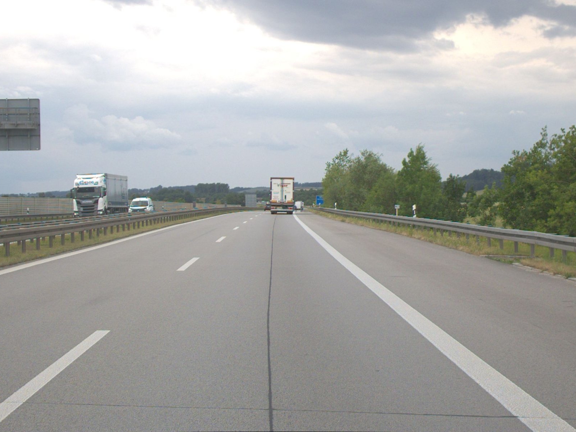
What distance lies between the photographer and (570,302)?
18.3 meters

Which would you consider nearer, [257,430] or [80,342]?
[257,430]

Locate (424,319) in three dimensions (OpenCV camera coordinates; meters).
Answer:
(1.73, 1.30, 15.63)

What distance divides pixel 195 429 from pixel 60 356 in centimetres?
378

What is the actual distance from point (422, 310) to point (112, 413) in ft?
28.9

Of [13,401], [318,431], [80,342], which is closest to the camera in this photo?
[318,431]

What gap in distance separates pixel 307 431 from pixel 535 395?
2.45 m

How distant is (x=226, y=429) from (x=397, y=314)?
8452 mm

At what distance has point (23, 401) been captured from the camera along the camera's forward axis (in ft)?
29.5

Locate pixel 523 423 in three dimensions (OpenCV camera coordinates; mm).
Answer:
(1612, 1408, 8463)

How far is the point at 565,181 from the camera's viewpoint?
42.1 metres

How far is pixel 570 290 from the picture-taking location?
2086 cm

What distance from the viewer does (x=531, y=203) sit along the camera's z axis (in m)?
43.8

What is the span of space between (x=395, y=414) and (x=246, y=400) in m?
1.22

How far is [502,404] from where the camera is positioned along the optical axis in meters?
9.13

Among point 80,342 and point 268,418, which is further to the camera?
point 80,342

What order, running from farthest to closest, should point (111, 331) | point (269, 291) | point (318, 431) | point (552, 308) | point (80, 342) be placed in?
point (269, 291), point (552, 308), point (111, 331), point (80, 342), point (318, 431)

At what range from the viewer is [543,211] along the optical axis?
42.2m

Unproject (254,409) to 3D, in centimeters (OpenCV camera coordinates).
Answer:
(-24, 138, 884)

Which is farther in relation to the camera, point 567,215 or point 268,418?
point 567,215

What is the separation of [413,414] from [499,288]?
12.7m

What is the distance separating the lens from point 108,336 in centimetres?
1331

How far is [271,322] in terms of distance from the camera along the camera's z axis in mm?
14981
